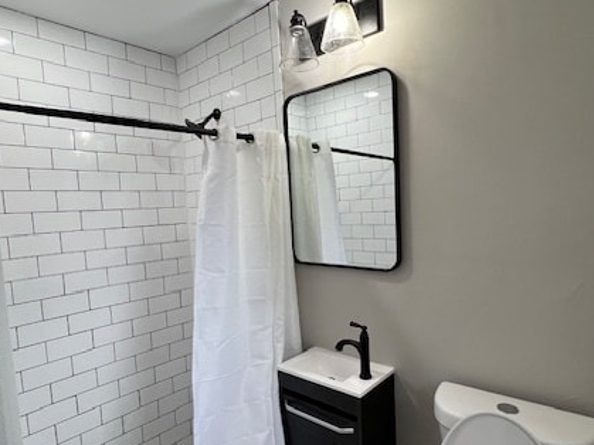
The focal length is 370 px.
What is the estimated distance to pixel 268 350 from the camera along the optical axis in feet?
4.89

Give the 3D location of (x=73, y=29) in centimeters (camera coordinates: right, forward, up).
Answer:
(-112, 193, 97)

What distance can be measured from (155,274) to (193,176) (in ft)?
2.08

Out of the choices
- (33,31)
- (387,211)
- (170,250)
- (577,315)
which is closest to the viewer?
(577,315)

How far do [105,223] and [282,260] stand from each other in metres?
1.04

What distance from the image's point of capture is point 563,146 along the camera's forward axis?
40.7 inches

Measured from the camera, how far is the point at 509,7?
111cm

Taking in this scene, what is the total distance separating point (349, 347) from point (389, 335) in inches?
9.5

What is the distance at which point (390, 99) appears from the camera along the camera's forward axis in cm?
137

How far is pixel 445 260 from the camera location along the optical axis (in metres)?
1.28

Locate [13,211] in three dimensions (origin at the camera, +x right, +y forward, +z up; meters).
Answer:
(-1.27, 1.71, 0.04)

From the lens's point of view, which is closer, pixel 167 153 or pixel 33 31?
pixel 33 31

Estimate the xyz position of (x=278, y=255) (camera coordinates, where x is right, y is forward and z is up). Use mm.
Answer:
(-77, 1596, -148)

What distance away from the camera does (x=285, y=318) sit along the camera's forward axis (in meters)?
1.64

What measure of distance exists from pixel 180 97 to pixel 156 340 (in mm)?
1495

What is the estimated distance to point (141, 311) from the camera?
6.94 feet

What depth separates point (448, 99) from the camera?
1.24 m

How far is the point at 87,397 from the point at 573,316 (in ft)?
7.11

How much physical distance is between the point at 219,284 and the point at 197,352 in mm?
281

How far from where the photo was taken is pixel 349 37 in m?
1.36

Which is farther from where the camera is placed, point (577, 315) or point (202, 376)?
point (202, 376)

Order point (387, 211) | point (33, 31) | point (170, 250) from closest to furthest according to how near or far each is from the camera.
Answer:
point (387, 211) → point (33, 31) → point (170, 250)
